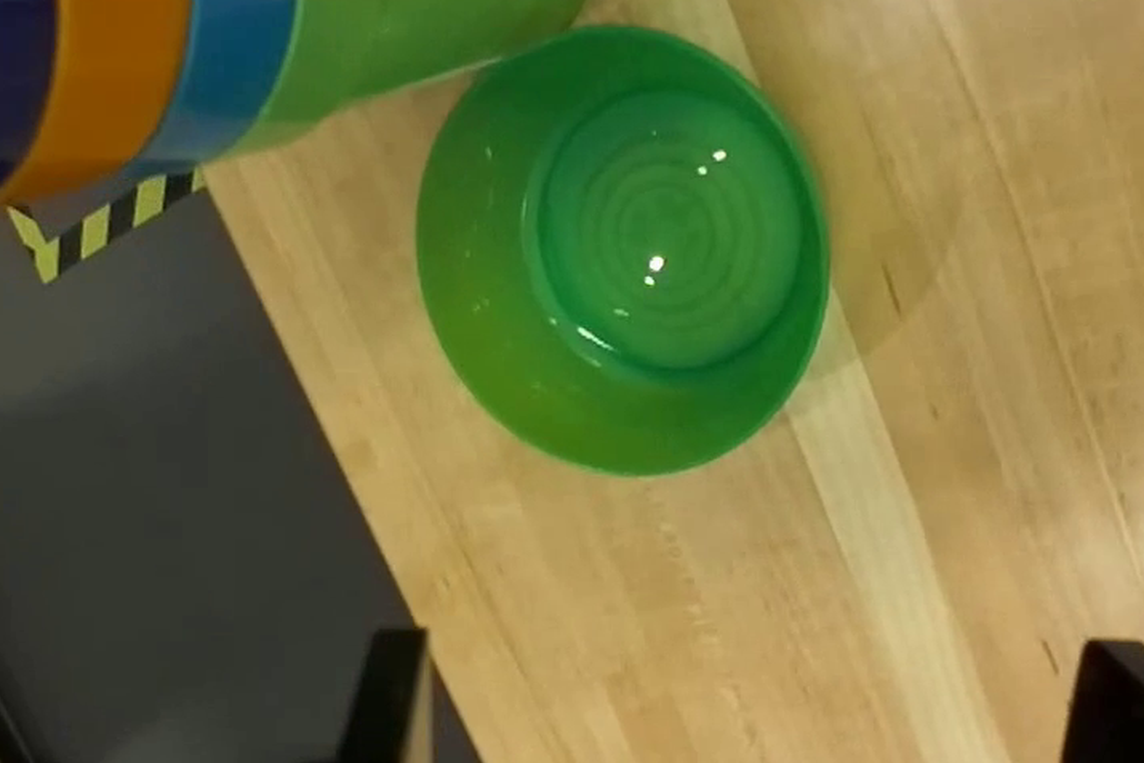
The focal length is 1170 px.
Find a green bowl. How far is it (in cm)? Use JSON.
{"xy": [623, 213], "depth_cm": 35.8}
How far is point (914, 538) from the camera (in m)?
0.361
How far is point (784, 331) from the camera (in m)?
0.336
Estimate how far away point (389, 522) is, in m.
0.455
